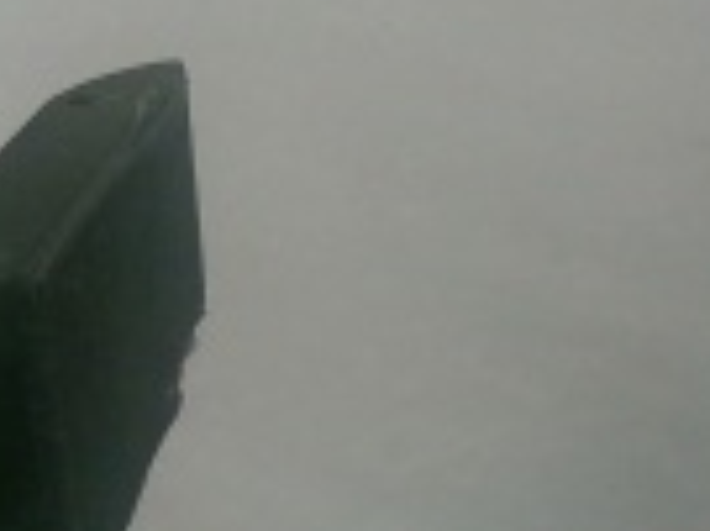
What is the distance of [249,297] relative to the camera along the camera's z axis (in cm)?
16.6

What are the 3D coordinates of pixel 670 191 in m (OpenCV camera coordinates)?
(0.045, -0.010, 0.158)

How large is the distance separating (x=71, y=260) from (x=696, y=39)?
0.121 m

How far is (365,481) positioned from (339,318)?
2.4 cm

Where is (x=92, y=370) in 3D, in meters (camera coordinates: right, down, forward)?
(-0.017, 0.007, 0.080)

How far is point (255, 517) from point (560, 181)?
62mm

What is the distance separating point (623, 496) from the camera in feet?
0.460

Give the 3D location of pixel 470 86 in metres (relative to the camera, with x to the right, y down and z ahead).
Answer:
(0.018, -0.028, 0.174)

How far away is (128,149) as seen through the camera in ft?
0.288

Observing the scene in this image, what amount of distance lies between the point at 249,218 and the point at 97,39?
0.160ft

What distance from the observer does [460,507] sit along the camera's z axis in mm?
144

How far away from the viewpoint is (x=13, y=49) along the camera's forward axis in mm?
200

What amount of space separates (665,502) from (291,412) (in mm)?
50

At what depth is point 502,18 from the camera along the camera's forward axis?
179mm

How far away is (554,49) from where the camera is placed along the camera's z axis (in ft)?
0.572

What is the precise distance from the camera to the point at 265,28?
19.0 centimetres

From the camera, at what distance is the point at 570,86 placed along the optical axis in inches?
6.70

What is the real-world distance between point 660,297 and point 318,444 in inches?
1.93
